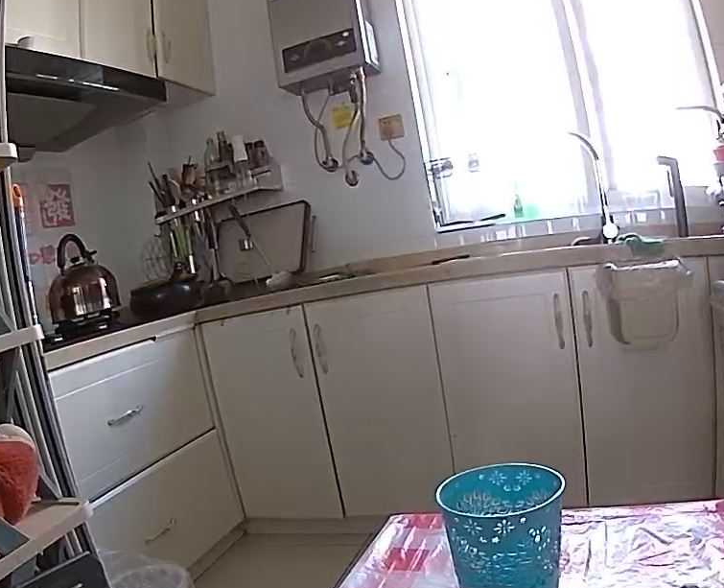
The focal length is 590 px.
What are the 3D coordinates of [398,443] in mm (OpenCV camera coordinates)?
(102, 423, 1634)

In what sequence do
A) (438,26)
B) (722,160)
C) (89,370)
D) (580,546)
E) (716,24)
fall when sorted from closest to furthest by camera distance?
1. (580,546)
2. (89,370)
3. (722,160)
4. (716,24)
5. (438,26)

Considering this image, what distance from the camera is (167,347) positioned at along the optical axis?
1666 millimetres

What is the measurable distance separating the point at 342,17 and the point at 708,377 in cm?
165.4

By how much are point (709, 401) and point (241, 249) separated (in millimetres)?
1660

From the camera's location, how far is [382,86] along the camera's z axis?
210.1 centimetres

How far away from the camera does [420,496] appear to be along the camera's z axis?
1630 millimetres

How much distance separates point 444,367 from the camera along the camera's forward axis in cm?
156.7

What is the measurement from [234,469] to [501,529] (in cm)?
149.5

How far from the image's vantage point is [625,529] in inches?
26.52

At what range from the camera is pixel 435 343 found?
1569 mm

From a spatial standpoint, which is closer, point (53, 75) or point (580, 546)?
point (580, 546)

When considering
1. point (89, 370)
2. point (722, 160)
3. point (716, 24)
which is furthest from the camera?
point (716, 24)

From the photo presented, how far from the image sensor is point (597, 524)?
0.707m

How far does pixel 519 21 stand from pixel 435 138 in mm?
559

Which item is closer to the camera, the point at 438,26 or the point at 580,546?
the point at 580,546

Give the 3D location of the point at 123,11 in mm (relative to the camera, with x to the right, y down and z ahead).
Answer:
(-841, -1037, 1804)

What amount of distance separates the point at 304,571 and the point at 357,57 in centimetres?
167.4

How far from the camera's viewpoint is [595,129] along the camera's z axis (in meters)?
1.914

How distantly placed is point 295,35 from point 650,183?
1350mm

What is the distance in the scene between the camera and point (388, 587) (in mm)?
656

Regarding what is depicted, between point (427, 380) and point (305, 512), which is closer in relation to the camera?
point (427, 380)

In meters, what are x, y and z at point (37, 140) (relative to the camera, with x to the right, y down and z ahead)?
(-1.124, -0.594, 1.805)
